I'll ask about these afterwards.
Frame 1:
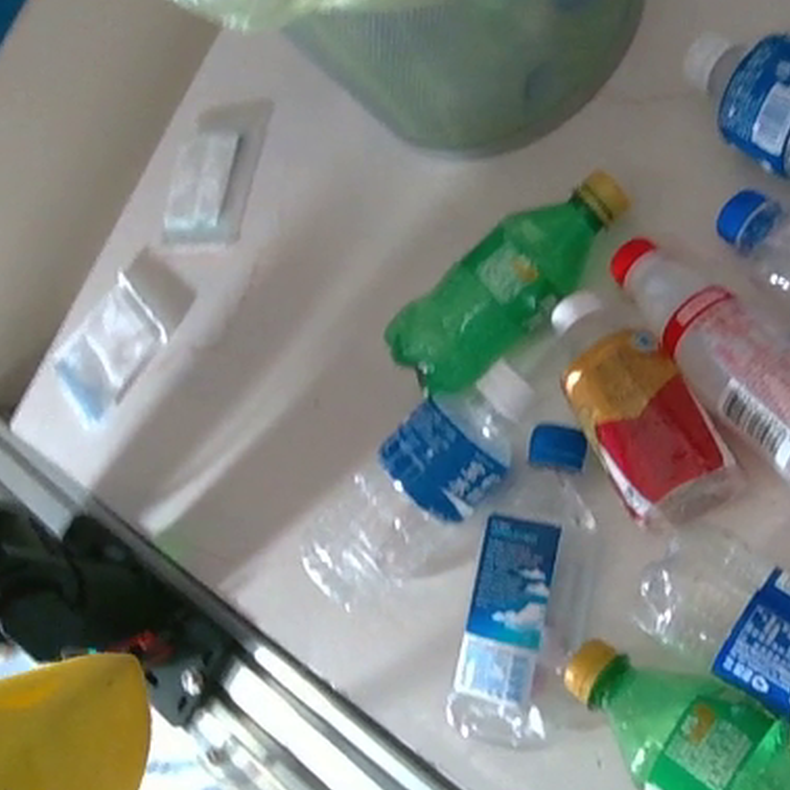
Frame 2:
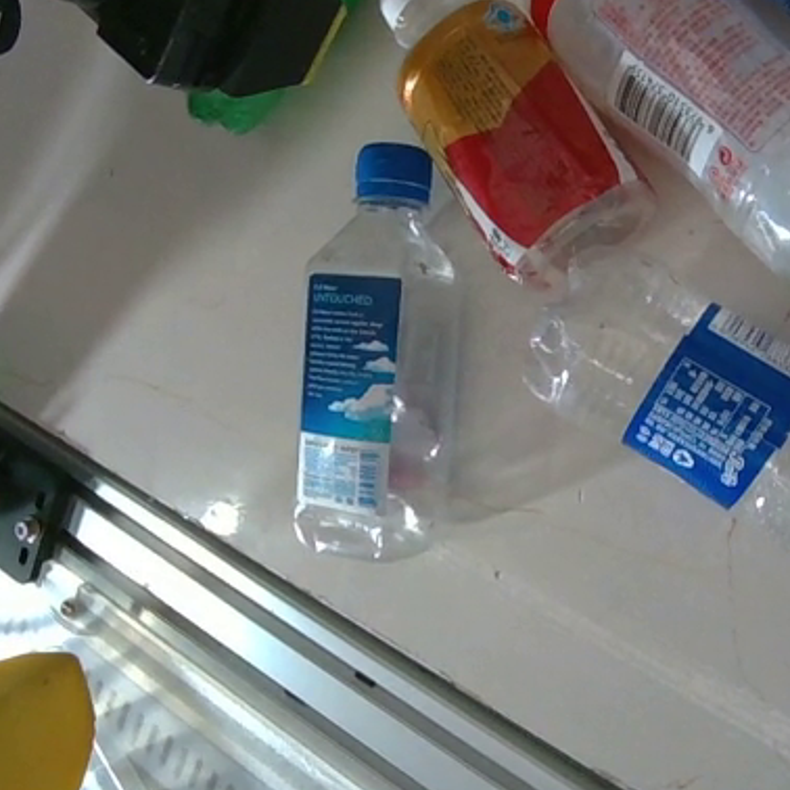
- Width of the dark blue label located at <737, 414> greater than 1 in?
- Yes.
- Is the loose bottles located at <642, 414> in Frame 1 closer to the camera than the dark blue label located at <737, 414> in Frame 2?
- No.
